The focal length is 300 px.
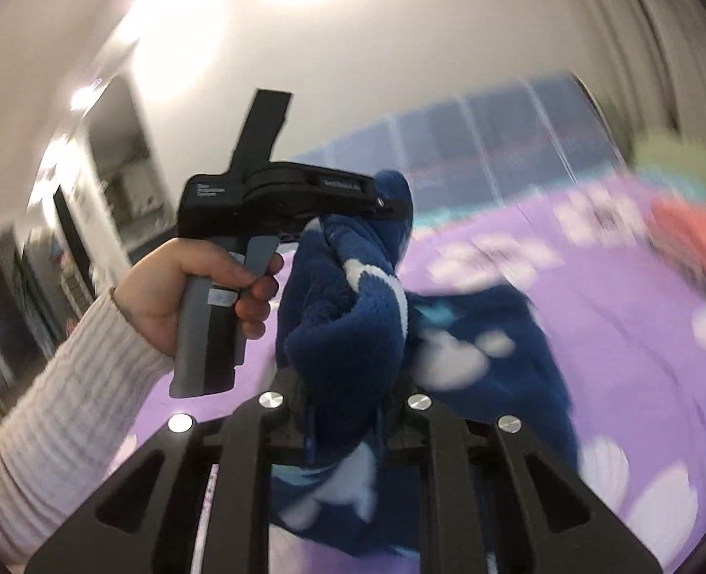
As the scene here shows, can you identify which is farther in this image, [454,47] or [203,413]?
[454,47]

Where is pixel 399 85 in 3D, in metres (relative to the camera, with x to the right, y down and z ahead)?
(0.213, -0.887, 1.090)

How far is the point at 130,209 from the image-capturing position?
309.4 centimetres

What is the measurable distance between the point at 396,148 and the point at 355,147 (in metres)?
0.18

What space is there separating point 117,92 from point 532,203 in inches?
126.07

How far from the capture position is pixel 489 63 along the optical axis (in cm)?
92.8

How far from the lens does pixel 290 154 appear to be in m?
1.38

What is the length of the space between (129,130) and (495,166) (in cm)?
378.6

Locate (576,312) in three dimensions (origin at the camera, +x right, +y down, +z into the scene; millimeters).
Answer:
(247, 32, 260)

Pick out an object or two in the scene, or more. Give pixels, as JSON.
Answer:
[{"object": "garment", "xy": [343, 320]}, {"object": "bedspread", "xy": [634, 349]}]

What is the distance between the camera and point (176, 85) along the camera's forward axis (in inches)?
52.89

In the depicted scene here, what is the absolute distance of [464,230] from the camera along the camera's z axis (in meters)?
0.67

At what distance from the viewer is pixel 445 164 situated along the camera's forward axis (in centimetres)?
96.4

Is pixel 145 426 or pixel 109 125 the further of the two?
pixel 109 125

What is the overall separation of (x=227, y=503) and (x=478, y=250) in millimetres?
544

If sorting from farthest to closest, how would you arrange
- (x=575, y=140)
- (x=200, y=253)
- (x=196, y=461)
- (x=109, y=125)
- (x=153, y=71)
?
1. (x=109, y=125)
2. (x=153, y=71)
3. (x=575, y=140)
4. (x=200, y=253)
5. (x=196, y=461)

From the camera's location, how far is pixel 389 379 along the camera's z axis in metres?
0.10

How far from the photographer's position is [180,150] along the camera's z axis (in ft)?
5.14
